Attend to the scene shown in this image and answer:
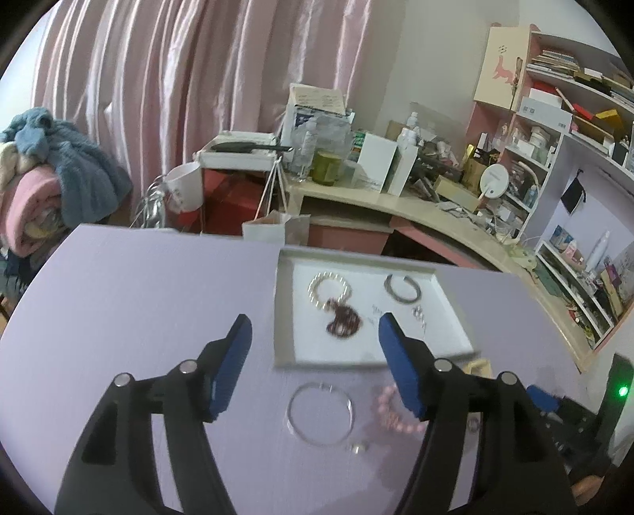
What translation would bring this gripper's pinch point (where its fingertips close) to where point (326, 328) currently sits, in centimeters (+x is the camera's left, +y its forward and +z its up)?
(-1.3, 17.0, -5.3)

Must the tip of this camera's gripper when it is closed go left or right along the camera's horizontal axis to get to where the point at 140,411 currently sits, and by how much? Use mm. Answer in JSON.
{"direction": "left", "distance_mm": 58}

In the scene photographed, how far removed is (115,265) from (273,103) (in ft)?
2.72

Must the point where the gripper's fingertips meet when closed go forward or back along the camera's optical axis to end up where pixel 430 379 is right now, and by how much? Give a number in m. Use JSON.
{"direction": "back", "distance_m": 0.063}

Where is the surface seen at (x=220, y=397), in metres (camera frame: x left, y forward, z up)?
(0.032, 0.068, -0.047)

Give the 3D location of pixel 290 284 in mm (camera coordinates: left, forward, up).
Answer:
(37, 352, -37)

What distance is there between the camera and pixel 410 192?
914 mm

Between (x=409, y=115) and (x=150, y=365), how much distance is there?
1.24 meters

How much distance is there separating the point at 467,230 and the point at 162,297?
0.92 metres

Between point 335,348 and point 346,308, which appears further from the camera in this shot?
point 346,308

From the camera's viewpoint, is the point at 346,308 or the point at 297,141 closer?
the point at 346,308

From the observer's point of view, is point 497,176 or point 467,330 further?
point 497,176

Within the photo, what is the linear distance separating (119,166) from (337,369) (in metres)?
1.14

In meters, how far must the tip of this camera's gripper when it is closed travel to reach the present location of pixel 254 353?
0.16

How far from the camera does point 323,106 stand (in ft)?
2.30

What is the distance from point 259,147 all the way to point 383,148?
0.39 metres

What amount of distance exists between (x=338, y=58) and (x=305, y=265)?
0.89 meters

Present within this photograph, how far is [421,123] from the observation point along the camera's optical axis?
36.55 inches

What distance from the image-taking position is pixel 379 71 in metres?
0.79

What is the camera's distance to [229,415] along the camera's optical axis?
19.0 cm

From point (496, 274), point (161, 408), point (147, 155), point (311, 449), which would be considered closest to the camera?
point (161, 408)

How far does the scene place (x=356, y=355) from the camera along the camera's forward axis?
278 millimetres

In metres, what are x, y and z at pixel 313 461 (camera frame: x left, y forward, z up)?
(0.002, 0.169, -0.190)

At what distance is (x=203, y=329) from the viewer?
26.0 cm

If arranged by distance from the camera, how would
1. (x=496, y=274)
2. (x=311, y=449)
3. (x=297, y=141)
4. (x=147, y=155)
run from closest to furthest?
(x=311, y=449), (x=496, y=274), (x=297, y=141), (x=147, y=155)

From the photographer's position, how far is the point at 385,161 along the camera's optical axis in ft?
2.41

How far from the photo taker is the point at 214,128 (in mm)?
824
